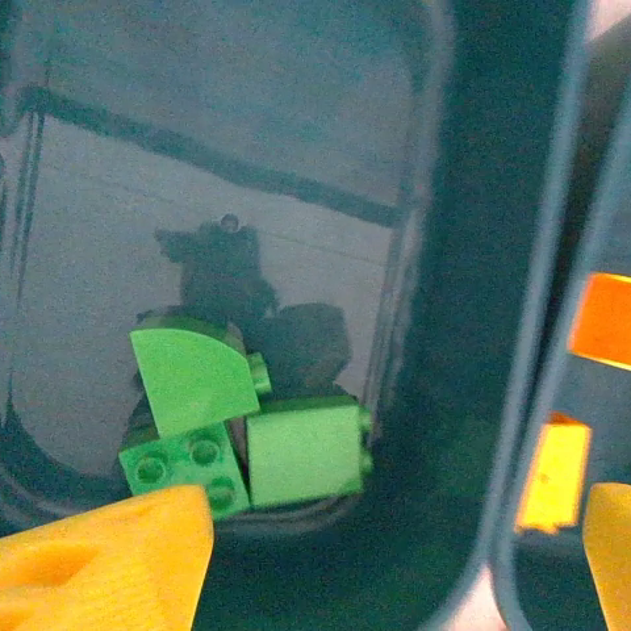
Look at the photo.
Are the gripper's fingertips right or left of the green brick seen at (197, 377) from this viewpoint?
Right.
Considering only straight-line distance, is the green lego seen at (309, 454) more than 5.6 centimeters from the gripper's fingertips? True or false?
True.
